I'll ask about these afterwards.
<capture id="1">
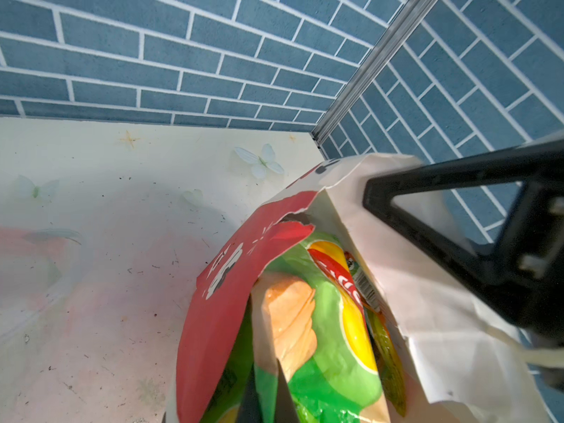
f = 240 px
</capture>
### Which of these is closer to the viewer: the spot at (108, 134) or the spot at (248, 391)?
The spot at (248, 391).

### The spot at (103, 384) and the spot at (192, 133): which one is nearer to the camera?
The spot at (103, 384).

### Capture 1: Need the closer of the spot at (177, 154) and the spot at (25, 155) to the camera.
The spot at (25, 155).

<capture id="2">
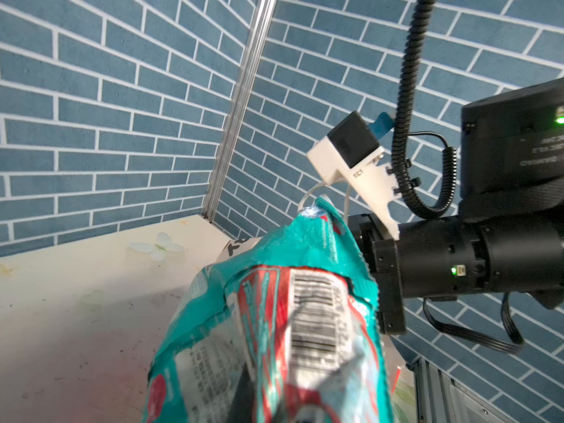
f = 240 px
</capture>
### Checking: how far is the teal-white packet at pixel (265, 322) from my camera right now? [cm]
6.8cm.

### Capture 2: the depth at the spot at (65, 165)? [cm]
39.9cm.

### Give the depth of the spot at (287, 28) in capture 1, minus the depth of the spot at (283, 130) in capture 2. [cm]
-24.7cm.

